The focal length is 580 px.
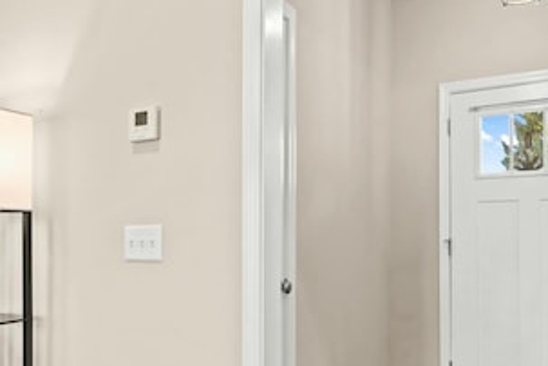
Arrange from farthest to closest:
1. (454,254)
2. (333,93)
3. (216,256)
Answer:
1. (454,254)
2. (333,93)
3. (216,256)

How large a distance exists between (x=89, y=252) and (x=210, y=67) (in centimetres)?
79

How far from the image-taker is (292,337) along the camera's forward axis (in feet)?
7.65

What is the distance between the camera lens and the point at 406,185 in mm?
3947

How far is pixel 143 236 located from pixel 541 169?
2634 mm

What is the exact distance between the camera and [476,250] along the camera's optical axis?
3.69 m

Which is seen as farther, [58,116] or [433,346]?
[433,346]

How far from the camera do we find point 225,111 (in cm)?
180

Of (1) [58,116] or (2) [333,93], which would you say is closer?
(1) [58,116]

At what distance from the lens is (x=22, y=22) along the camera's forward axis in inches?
91.0

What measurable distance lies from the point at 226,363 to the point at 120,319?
0.46 metres

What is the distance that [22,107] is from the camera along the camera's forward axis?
2.27 m

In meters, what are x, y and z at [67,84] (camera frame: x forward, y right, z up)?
(2.15, -0.77, 0.36)

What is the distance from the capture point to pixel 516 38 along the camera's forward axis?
3.71 m

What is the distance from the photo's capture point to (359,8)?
11.4ft

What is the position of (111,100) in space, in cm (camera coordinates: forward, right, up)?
(204, -58, 28)

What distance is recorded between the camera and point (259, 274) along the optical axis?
5.48 feet

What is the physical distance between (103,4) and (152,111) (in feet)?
1.57

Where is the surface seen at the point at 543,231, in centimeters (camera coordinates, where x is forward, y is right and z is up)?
(352, 160, -30)

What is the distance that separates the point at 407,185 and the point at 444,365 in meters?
1.20

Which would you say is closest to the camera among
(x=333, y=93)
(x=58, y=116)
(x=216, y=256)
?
(x=216, y=256)

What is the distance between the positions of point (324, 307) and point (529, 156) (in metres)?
1.70

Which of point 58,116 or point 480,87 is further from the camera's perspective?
point 480,87
